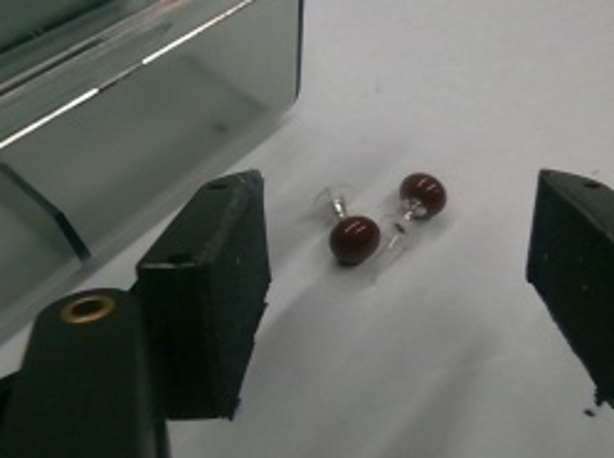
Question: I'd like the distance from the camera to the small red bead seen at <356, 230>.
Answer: 11.6 cm

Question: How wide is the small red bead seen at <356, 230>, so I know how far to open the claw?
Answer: 1.0 cm

